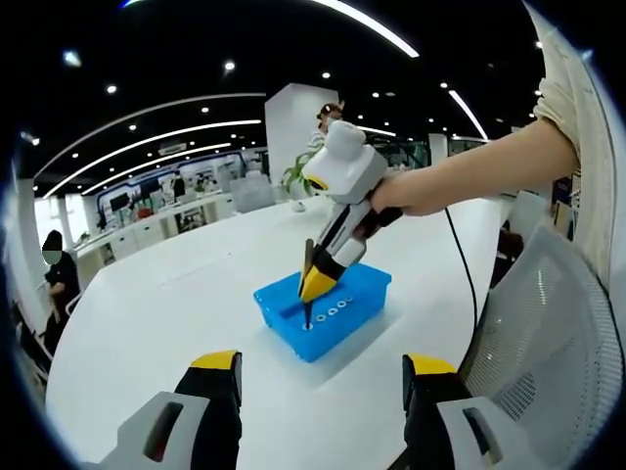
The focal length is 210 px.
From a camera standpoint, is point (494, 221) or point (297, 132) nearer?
point (494, 221)

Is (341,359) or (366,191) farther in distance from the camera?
(341,359)

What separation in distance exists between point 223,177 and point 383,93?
127.15 inches

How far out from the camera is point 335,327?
0.23 meters

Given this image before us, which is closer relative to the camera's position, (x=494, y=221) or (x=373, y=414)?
(x=373, y=414)

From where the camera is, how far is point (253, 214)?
102.0 cm

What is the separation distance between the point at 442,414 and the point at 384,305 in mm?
269

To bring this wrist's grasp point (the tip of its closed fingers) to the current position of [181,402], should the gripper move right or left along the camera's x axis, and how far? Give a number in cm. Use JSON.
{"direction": "left", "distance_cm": 5.5}

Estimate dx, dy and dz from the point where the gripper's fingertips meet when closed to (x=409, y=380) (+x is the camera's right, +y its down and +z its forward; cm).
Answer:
(3.7, 0.2, -3.4)

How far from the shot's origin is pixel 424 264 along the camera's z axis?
1.352 ft

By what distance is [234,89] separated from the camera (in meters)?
2.35

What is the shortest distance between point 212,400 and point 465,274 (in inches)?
17.72

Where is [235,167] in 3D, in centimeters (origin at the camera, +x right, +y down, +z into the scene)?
(-215.7, -210.6, 431.6)

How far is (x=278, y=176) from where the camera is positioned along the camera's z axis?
3.13m

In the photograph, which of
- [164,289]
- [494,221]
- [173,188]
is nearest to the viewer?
[164,289]

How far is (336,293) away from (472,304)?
0.24 m

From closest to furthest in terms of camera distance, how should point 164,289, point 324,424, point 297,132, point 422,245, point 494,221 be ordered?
point 324,424 → point 164,289 → point 422,245 → point 494,221 → point 297,132

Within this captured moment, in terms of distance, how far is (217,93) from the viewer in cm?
231.3

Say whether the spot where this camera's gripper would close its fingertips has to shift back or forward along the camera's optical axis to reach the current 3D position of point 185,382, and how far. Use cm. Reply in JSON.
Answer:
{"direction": "back", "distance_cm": 5.5}

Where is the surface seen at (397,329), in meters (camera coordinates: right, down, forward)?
(0.099, 0.101, 0.258)

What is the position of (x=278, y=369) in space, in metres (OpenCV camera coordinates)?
(-0.055, 0.134, 0.213)

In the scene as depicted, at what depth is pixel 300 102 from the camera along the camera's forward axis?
7.720ft

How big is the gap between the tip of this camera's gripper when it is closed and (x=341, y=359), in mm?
127

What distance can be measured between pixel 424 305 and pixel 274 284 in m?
0.23

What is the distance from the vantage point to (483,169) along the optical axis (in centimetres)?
15.3

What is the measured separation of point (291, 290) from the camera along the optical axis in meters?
0.31

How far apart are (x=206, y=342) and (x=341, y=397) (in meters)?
0.21
